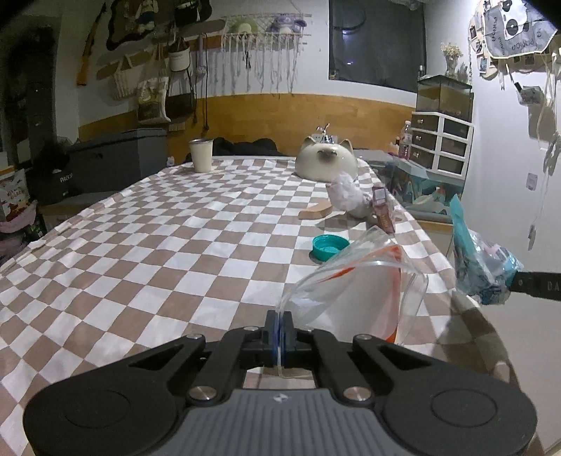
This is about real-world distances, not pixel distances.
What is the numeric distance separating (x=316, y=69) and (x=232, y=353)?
5.737 ft

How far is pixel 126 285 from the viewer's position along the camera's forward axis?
0.876ft

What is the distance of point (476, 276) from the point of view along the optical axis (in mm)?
163

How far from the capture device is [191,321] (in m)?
0.23

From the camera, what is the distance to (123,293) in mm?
253

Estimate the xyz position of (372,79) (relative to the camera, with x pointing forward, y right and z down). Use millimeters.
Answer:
(1330, 597, -1140)

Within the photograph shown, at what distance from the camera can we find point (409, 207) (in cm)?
114.4

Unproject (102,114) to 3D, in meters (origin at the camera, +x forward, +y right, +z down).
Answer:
(1.543, -1.458, -1.167)

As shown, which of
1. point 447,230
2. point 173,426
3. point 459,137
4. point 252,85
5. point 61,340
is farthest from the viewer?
point 252,85

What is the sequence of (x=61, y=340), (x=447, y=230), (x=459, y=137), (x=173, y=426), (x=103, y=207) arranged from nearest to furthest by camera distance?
(x=173, y=426) < (x=61, y=340) < (x=103, y=207) < (x=459, y=137) < (x=447, y=230)

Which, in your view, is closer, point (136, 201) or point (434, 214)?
point (136, 201)

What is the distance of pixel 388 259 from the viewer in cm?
13.7

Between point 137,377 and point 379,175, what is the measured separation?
1.41 meters

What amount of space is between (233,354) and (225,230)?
1.097 feet

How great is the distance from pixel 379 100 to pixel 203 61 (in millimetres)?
1183

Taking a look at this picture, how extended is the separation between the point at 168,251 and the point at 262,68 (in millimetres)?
1563

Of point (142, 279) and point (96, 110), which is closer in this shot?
point (142, 279)

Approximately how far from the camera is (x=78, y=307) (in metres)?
0.22

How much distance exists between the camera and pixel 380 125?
143.4 cm

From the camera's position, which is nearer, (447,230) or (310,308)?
(310,308)

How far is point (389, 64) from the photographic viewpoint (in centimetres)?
126.7

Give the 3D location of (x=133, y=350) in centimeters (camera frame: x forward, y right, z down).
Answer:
(18.8, -12.5, 8.0)

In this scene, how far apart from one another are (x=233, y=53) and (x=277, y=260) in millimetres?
1666
